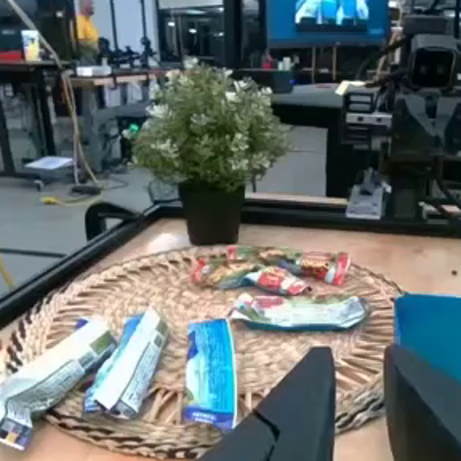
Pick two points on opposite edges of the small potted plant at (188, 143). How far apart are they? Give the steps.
Physical size ≈ 13.8 cm
Opposite edges: (147, 120), (253, 179)
Size in pixels = √((253 - 147)² + (179 - 120)²) = 121 px
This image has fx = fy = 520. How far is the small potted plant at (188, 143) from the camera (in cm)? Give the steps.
Distance = focal length × physical size / size in pixels = 520 × 13.8 / 121 = 59.3 cm
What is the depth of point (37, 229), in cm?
320.4
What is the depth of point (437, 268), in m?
0.631
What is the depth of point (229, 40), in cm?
115.6
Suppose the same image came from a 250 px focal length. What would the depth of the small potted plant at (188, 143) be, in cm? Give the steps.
Distance = focal length × physical size / size in pixels = 250 × 13.8 / 121 = 28.5 cm
